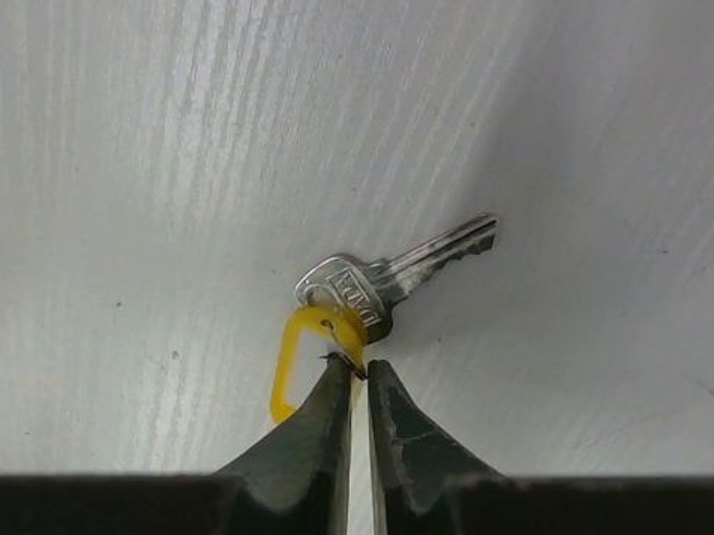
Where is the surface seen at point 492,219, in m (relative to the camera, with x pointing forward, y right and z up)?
(0.132, 0.031, 0.011)

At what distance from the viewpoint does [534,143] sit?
123 mm

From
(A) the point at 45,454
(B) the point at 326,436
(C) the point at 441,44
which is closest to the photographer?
(B) the point at 326,436

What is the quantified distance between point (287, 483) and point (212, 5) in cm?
9.6

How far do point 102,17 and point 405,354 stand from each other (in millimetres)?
104

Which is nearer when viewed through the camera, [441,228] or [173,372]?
[441,228]

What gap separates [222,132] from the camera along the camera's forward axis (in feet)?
0.437

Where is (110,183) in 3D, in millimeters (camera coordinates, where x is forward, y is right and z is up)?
(144, -60, 20)

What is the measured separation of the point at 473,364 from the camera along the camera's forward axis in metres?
0.151

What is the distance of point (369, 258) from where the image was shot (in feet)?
0.465

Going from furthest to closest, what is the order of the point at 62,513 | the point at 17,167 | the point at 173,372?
the point at 173,372
the point at 17,167
the point at 62,513

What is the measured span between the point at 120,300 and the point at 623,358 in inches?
5.21

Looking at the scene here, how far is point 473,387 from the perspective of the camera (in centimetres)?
15.4

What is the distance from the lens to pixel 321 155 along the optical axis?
0.432 ft

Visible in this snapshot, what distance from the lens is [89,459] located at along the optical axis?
195mm

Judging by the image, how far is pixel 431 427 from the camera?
0.097 metres

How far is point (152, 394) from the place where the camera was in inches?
6.90

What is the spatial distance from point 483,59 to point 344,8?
0.029 meters

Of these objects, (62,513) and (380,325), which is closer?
(62,513)

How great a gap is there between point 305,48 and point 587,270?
0.079 meters

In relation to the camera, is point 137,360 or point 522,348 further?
point 137,360

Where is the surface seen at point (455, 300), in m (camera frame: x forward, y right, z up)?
(0.143, 0.024, -0.008)

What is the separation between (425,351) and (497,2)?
0.269ft
